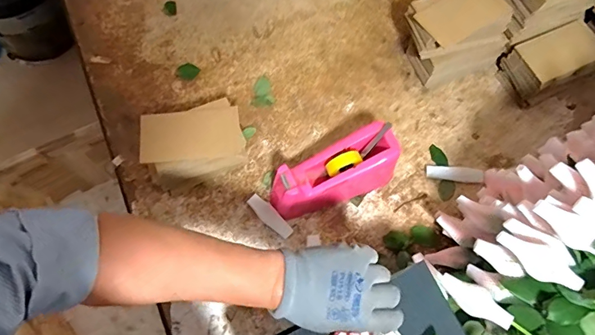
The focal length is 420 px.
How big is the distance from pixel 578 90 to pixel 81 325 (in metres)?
1.333

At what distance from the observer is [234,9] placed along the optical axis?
2.643 feet

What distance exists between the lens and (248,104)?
0.740 metres

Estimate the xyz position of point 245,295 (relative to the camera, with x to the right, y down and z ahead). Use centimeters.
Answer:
(-5.1, 12.6, 41.1)

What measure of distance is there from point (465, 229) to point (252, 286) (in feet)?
1.064

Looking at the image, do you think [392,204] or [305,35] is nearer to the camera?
[392,204]

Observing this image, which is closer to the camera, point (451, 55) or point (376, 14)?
point (451, 55)

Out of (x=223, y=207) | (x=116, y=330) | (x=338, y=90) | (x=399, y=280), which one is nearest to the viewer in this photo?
(x=399, y=280)

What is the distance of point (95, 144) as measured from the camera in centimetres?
123.7

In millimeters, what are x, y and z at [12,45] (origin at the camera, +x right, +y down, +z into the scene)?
(-954, -409, 1401)

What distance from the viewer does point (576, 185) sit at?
43.3cm

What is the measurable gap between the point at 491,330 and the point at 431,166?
26.7 cm

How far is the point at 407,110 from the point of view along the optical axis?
29.51 inches

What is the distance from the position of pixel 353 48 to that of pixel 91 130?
31.32 inches

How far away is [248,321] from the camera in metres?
0.620

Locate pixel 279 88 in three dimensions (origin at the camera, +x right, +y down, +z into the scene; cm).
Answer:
(-3.3, -14.3, 75.6)

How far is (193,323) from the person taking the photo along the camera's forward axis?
614mm

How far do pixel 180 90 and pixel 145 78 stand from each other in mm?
65

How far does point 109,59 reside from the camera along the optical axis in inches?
29.44

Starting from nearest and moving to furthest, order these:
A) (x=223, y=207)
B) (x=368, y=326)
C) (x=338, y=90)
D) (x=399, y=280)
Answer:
(x=368, y=326)
(x=399, y=280)
(x=223, y=207)
(x=338, y=90)

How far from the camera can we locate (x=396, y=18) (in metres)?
0.816

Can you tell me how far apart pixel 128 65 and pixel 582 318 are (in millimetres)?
745

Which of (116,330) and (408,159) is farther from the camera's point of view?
(116,330)
